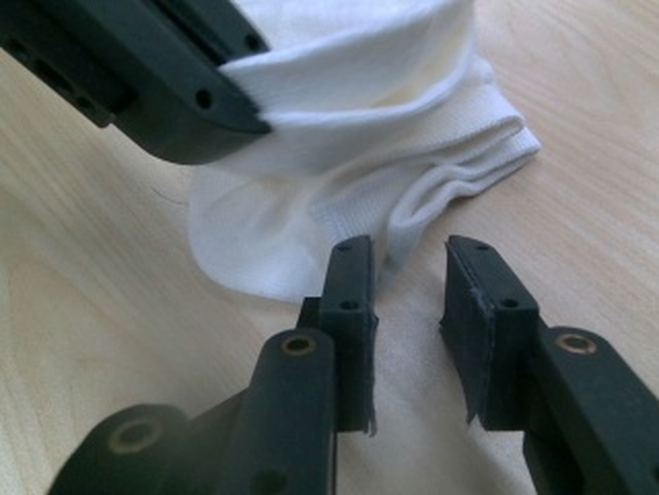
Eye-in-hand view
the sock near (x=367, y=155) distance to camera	95mm
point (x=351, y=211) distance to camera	98mm
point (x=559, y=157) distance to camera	130mm
